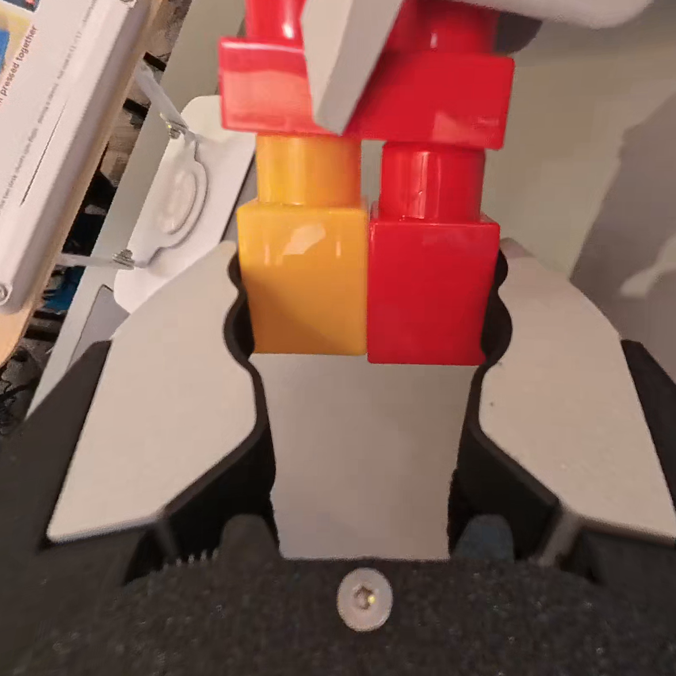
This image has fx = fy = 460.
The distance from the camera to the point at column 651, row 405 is 74 millimeters.
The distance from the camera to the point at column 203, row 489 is 69 millimeters.
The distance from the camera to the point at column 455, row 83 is 90 millimeters.
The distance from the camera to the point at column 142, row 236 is 473 millimeters.
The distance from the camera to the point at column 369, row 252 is 109 millimeters.
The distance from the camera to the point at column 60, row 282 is 2046 millimeters.
